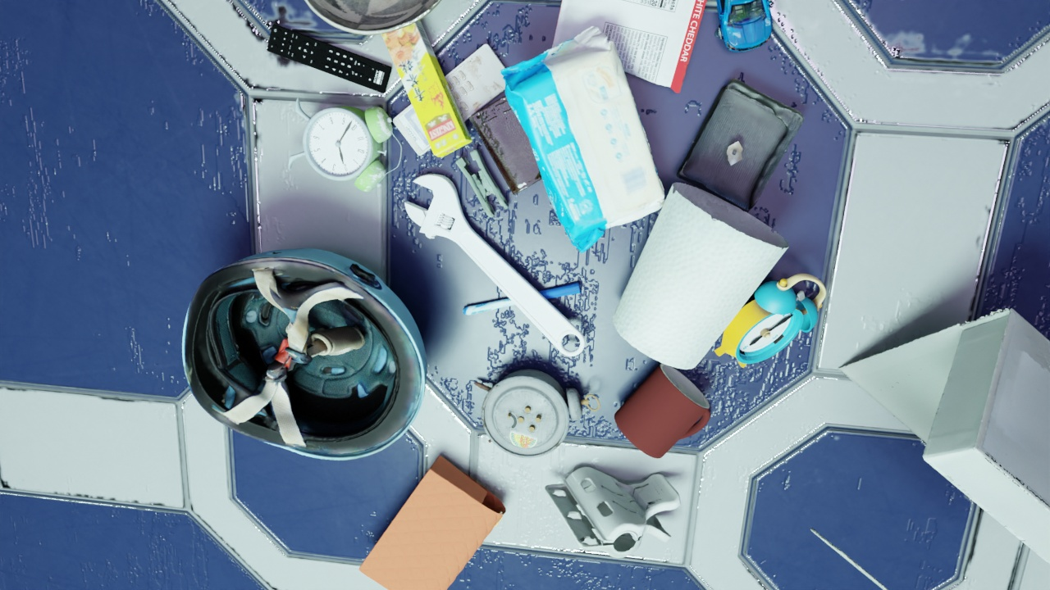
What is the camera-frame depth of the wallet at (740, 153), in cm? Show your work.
Edges: (767, 96), (714, 195)
Physical size parallel to the image plane ≈ 11.8 cm
Size in pixels = √((767 - 714)² + (195 - 96)²) = 112 px
Focal length ≈ 750 px
Distance = focal length × physical size / size in pixels = 750 × 11.8 / 112 = 79.0 cm
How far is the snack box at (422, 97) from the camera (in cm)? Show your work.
Edges: (400, 28), (454, 151)
Physical size parallel to the image plane ≈ 14.4 cm
Size in pixels = √((454 - 400)² + (151 - 28)²) = 134 px
Distance = focal length × physical size / size in pixels = 750 × 14.4 / 134 = 80.6 cm
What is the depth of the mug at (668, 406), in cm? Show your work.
Edges: (693, 382), (634, 445)
Physical size parallel to the image plane ≈ 10.0 cm
Size in pixels = √((693 - 634)² + (445 - 382)²) = 86 px
Distance = focal length × physical size / size in pixels = 750 × 10.0 / 86 = 87.2 cm
